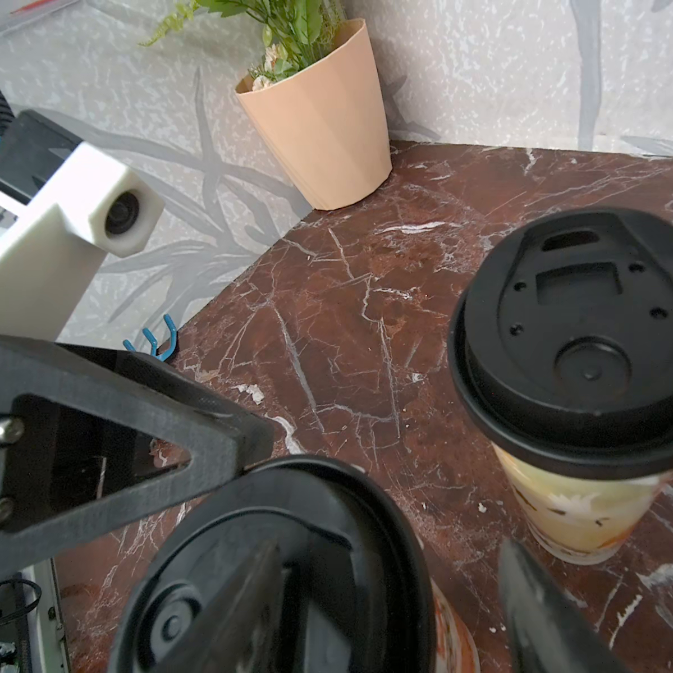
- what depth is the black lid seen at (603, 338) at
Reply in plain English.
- Maybe 4 inches.
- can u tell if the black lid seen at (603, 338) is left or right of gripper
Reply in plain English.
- right
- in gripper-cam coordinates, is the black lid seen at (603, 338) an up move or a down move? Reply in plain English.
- Shift up, then it points at the black lid seen at (603, 338).
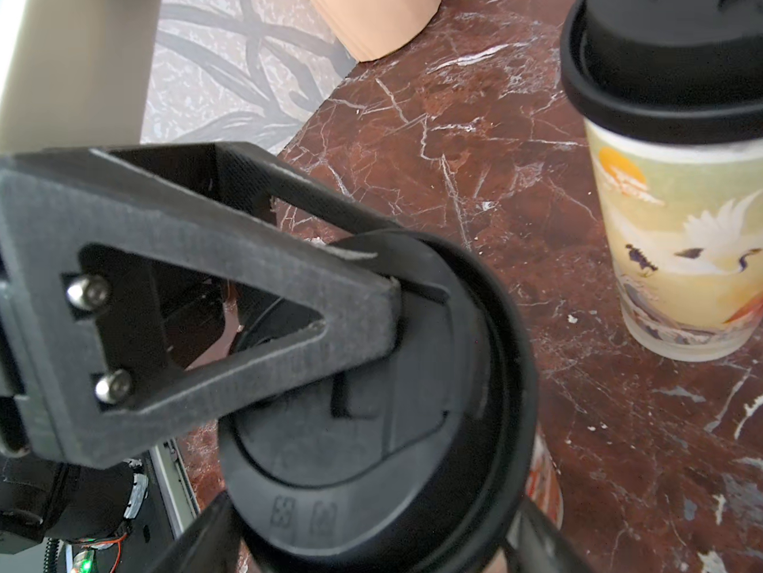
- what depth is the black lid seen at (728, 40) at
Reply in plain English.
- Maybe 3 inches.
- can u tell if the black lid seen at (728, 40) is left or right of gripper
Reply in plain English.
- right
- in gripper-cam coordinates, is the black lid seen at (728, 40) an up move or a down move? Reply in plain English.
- Shift up, then it points at the black lid seen at (728, 40).
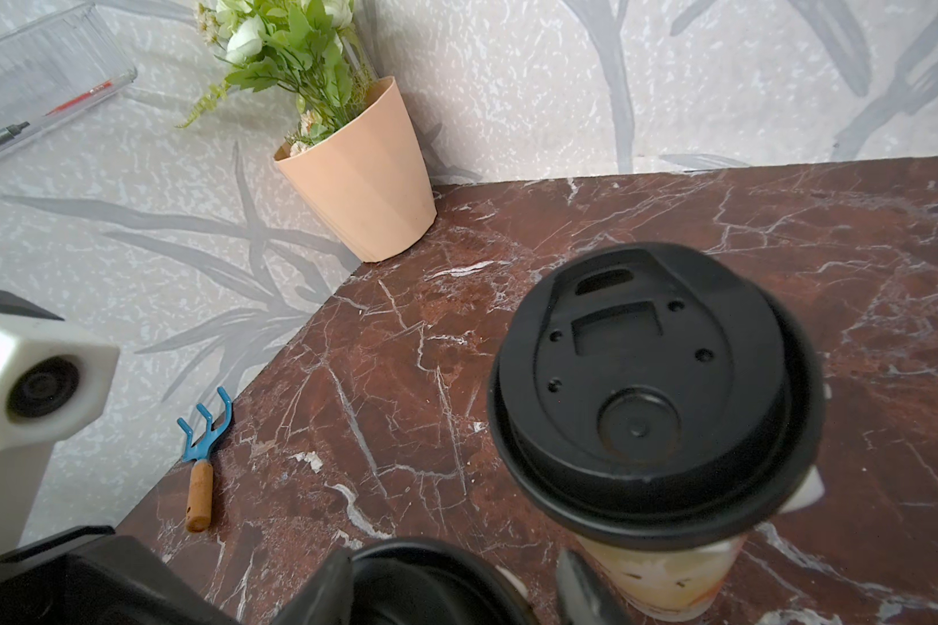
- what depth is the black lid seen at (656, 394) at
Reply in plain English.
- Maybe 4 inches.
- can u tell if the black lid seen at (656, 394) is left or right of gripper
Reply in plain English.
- right
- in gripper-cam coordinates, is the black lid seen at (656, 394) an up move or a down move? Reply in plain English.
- Shift up, then it points at the black lid seen at (656, 394).
